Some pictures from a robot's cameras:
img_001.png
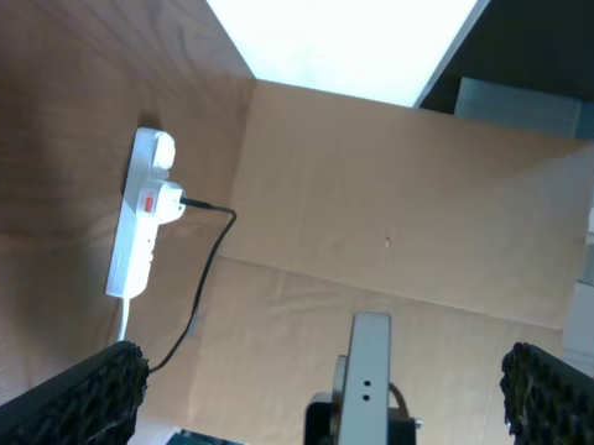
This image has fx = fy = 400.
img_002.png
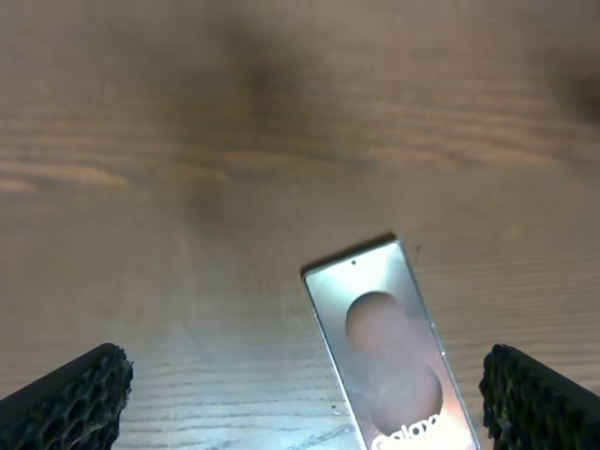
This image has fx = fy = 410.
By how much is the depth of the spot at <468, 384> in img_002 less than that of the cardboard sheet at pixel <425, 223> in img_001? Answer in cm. 55.4 centimeters
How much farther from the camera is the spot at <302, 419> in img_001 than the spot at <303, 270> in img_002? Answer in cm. 59.6 centimeters
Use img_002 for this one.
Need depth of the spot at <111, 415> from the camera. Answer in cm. around 9.0 centimeters
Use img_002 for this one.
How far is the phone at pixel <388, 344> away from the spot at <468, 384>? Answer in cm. around 7.2 centimeters
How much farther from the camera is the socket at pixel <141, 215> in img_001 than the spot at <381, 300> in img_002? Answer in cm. 19.0 centimeters
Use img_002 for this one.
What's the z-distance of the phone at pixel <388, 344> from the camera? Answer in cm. around 28.5 centimeters
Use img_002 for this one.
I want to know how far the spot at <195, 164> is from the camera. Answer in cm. around 29.4 centimeters
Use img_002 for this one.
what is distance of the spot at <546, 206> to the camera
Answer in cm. around 32.4 centimeters
